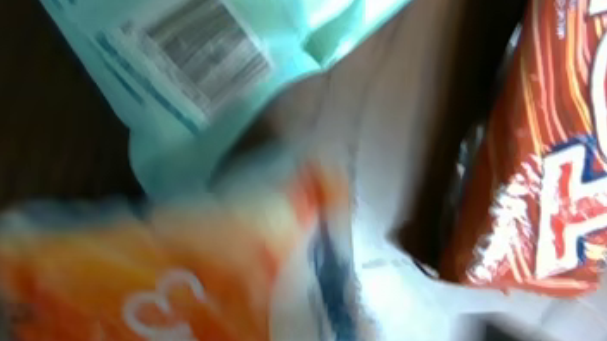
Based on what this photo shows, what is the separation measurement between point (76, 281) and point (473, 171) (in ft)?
0.304

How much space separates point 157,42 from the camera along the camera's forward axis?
3.24 inches

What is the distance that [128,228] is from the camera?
0.264 feet

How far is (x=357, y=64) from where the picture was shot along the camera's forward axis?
12.5 cm

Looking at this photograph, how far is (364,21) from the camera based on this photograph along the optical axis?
10.4 cm

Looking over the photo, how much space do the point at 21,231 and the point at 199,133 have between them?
0.033 m

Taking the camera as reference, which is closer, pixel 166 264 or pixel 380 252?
pixel 166 264

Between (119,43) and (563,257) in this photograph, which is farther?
(563,257)

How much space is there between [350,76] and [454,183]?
0.126ft

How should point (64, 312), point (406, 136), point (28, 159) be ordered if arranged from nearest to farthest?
point (64, 312), point (28, 159), point (406, 136)

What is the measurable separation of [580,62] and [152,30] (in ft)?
0.293

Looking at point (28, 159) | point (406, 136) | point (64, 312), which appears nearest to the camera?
point (64, 312)

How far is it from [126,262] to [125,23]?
35 mm

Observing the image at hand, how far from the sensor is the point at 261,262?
3.33 inches

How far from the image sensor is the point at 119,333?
8.1 cm

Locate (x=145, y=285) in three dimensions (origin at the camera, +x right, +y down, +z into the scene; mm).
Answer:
(-23, 17, 80)

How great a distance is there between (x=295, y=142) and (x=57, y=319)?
0.210 ft

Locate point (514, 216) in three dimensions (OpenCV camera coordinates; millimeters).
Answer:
(45, 10, 132)

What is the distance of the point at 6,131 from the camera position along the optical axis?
10.1 cm

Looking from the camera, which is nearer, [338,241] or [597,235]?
[338,241]

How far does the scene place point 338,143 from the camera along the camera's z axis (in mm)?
129

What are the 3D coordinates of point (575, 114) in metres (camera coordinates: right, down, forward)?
(0.056, -0.012, 0.128)

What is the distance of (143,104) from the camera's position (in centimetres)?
8.9
